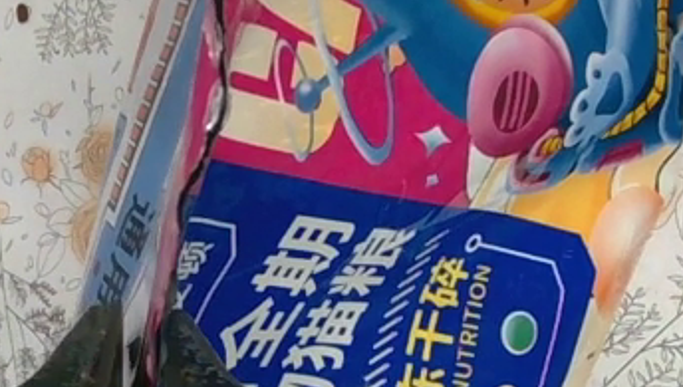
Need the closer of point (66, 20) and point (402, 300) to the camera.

Point (402, 300).

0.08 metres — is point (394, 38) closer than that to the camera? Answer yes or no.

No.

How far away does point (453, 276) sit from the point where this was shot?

About 0.220 metres.

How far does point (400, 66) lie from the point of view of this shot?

About 0.178 metres.

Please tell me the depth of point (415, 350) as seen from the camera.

About 0.216 metres.

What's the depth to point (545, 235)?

About 0.238 metres.

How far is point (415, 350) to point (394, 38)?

About 0.081 metres.

